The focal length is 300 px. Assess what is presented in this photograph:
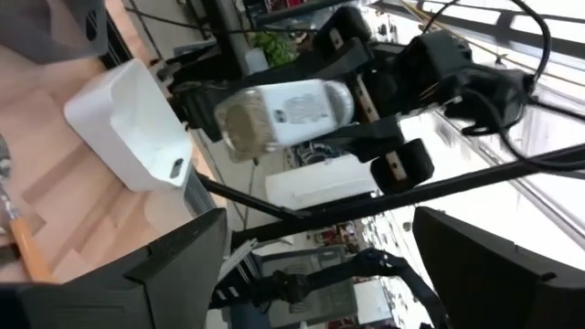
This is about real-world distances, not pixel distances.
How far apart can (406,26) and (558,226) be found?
2.989 m

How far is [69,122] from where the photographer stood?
0.408 metres

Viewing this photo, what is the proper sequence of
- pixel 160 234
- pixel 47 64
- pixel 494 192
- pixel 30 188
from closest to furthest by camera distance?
pixel 30 188 → pixel 47 64 → pixel 160 234 → pixel 494 192

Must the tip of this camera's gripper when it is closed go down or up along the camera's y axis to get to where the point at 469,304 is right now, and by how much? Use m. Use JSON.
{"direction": "down", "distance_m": 0.017}

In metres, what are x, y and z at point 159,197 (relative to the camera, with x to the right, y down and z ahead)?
(-0.264, 0.059, 0.575)

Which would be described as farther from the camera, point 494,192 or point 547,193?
point 494,192

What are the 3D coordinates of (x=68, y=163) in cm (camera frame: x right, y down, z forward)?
(-30.6, -0.6, 39.5)

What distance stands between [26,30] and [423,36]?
43.0 cm

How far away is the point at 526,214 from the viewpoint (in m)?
2.715

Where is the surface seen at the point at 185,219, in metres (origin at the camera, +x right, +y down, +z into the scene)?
(-0.241, 0.115, 0.648)

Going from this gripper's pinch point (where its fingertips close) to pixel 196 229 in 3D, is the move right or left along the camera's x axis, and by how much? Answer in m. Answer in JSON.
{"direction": "left", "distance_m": 0.039}

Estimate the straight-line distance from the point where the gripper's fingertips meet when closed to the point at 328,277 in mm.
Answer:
793

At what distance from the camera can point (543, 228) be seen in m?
2.526

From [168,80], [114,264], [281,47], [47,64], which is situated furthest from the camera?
[281,47]

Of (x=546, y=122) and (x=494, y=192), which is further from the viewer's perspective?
(x=494, y=192)

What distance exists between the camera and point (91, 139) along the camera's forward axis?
42.7 cm

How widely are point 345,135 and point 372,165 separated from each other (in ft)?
0.237

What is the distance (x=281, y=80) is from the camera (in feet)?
1.891

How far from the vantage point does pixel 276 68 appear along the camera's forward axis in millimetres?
584

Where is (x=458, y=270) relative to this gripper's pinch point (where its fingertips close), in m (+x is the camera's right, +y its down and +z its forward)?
(0.035, 0.009, -0.028)

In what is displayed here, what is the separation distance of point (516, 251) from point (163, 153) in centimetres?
58.4

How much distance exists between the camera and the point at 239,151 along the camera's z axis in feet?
0.650

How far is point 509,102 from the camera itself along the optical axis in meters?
0.283

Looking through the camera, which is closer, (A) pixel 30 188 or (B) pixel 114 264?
(B) pixel 114 264

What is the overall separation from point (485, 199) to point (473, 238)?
3.952m

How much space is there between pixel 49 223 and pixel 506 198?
3.790 meters

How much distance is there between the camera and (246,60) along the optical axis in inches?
40.27
